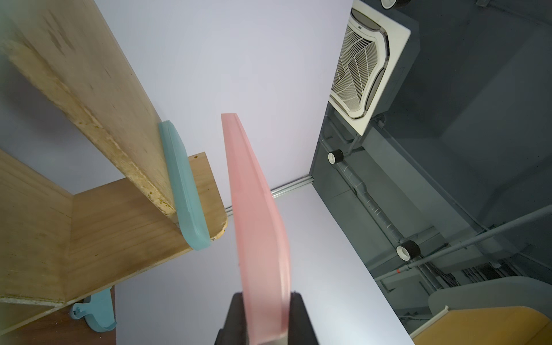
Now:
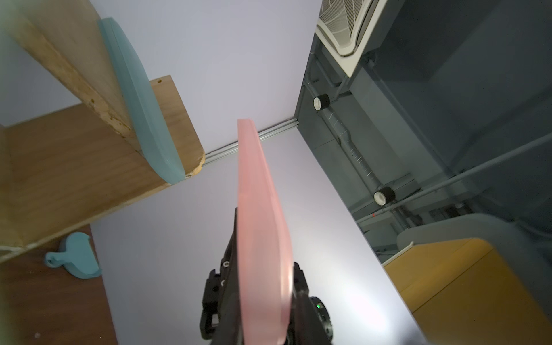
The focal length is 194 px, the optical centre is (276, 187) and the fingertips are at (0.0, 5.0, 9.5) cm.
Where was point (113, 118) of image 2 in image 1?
[162, 202]
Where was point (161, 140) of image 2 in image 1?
[195, 216]
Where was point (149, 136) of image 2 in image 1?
[186, 213]
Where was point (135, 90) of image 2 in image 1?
[180, 178]
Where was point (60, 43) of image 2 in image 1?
[139, 159]
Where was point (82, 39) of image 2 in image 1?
[150, 146]
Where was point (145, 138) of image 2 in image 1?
[183, 215]
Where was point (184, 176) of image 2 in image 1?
[209, 241]
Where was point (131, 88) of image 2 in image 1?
[177, 175]
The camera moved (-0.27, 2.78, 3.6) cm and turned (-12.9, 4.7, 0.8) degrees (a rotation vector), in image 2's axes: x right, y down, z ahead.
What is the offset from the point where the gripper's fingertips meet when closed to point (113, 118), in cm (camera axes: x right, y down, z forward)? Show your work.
Match in image 1: (162, 202)
Lens distortion: small, but non-square pixels can throw off triangulation
Depth ≈ 17.7 cm
Right of the camera ≈ -14.9 cm
Down from the camera ≈ -5.9 cm
Offset = (right, down, depth) - fingertips = (-14.9, -5.9, 17.7) - (0.0, 5.0, 9.5) = (-14.9, -10.9, 8.2) cm
Would the fingertips close on that exact spot? no
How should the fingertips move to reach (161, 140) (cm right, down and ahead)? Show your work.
Match in image 1: (195, 216)
Lens distortion: small, but non-square pixels can throw off triangulation
Depth ≈ 21.0 cm
Right of the camera ≈ -12.4 cm
Down from the camera ≈ -4.7 cm
Offset = (right, down, depth) - fingertips = (-12.4, -4.7, 21.0) - (0.0, 5.0, 9.5) = (-12.4, -9.7, 11.5) cm
Would the fingertips close on that exact spot? no
